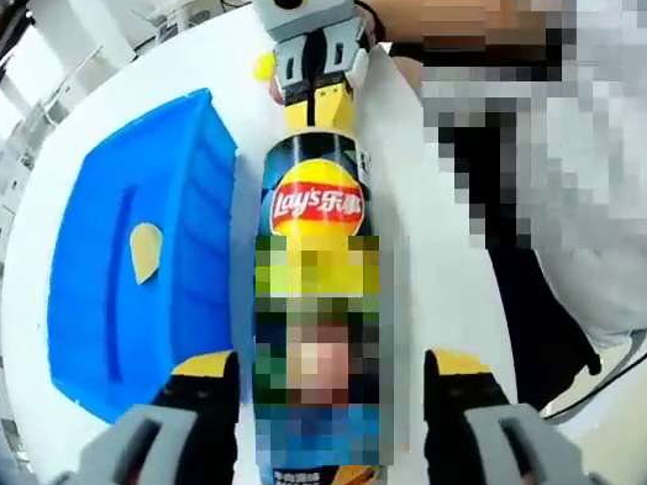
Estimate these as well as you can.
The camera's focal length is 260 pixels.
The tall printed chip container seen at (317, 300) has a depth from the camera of 10.2 cm.
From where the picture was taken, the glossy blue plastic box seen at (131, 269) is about 19.5 cm away.
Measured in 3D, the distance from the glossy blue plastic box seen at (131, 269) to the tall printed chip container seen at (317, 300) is 20.1 cm.
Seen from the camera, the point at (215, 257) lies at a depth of 16.2 cm.
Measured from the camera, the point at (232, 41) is 33.2 cm away.
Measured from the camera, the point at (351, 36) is 16.0 cm away.
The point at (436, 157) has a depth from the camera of 18.6 cm.
